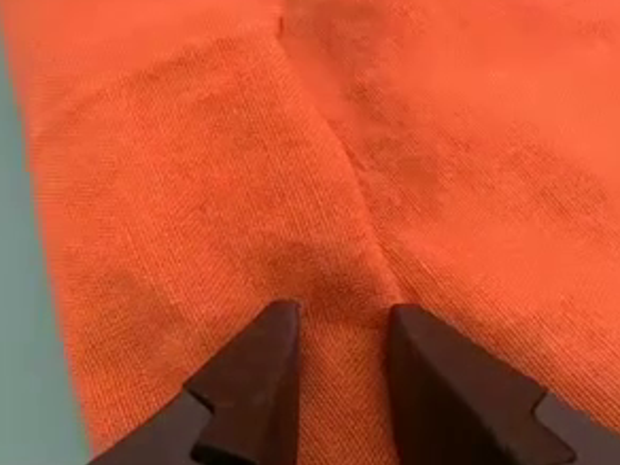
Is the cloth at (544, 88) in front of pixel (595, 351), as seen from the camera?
Nope
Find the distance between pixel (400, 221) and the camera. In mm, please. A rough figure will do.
~127 millimeters
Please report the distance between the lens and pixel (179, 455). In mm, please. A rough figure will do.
~61 millimeters
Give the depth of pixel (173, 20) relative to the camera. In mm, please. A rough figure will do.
~142 millimeters
